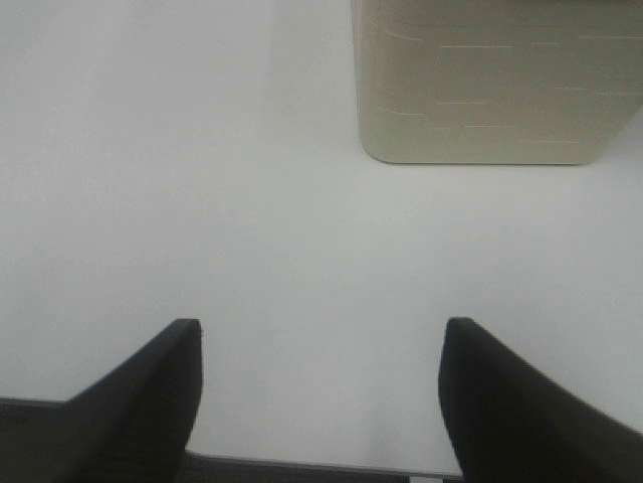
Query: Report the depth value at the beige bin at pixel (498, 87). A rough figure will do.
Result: 34 cm.
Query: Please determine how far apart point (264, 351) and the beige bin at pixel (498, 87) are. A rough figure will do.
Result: 23 cm.
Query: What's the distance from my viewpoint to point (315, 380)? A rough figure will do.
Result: 32 cm.
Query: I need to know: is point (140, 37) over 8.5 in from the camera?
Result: Yes.
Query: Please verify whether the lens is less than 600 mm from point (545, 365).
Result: Yes.
